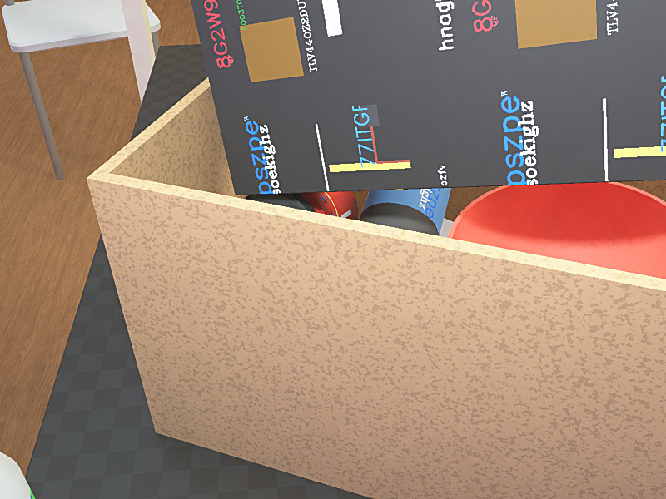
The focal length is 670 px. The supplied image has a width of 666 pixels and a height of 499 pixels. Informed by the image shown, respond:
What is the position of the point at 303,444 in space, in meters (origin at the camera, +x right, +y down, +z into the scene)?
(-0.019, 0.129, 0.443)

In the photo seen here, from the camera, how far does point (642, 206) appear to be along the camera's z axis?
0.445 meters

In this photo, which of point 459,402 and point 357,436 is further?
point 357,436

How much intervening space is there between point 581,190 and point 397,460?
22.2 cm

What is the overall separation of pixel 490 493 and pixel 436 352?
4.59 inches

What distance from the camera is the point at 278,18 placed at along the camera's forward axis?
40.0cm

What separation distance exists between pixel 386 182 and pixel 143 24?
1.609 metres

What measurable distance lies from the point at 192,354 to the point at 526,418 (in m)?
0.205

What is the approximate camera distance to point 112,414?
1.678 feet

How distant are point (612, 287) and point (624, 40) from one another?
0.411 ft

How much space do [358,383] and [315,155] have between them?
144 millimetres

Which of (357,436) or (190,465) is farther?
(190,465)

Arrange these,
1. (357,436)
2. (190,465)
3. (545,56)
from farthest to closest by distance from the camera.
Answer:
(190,465) > (357,436) > (545,56)

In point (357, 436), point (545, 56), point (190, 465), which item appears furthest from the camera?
point (190, 465)

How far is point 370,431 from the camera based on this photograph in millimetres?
411

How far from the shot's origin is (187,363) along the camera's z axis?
1.421 feet

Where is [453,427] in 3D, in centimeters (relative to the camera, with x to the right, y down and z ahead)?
(6.9, 10.1, 38.3)

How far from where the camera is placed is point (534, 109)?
359 millimetres

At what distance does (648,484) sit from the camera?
35.8 cm

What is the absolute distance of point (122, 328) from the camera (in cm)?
58.5

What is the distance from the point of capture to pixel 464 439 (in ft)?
1.267

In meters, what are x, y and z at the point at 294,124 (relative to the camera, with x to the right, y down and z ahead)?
(-0.024, -0.079, 0.424)
